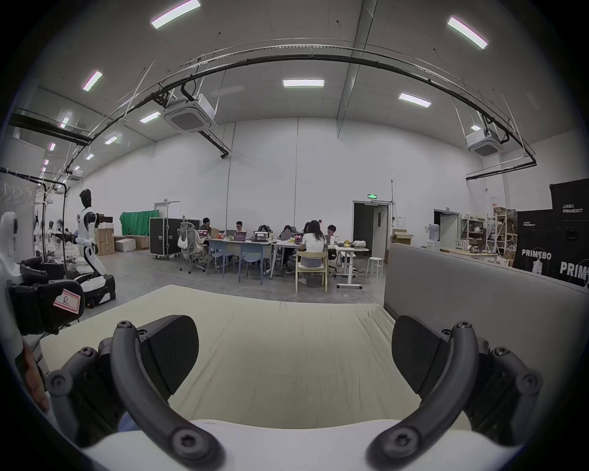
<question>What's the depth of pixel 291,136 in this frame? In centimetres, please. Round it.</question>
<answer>595</answer>
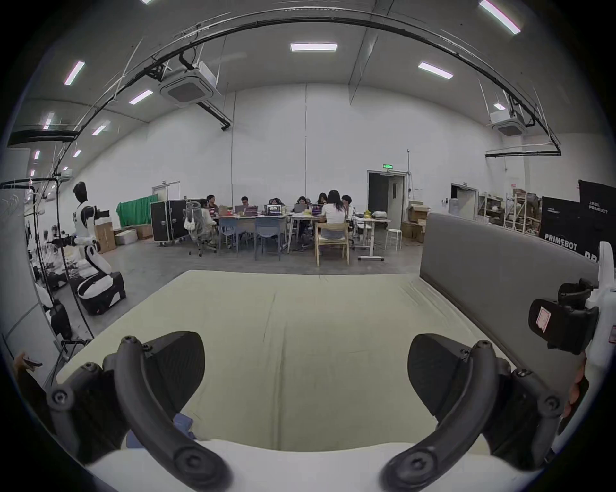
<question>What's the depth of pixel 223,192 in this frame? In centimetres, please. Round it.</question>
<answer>577</answer>
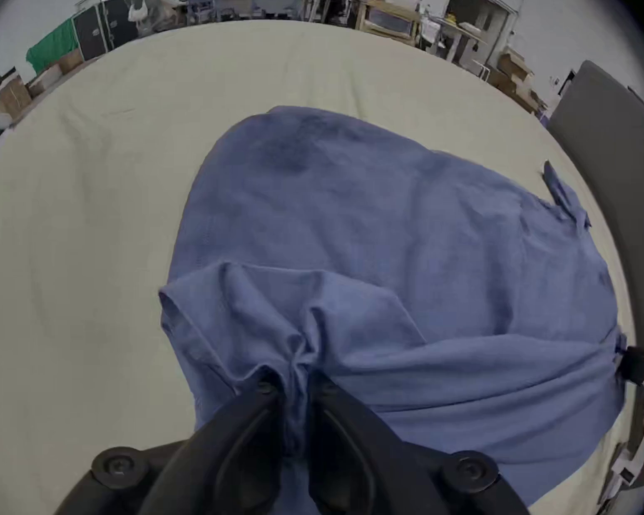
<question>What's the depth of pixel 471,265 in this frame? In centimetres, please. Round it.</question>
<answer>13</answer>
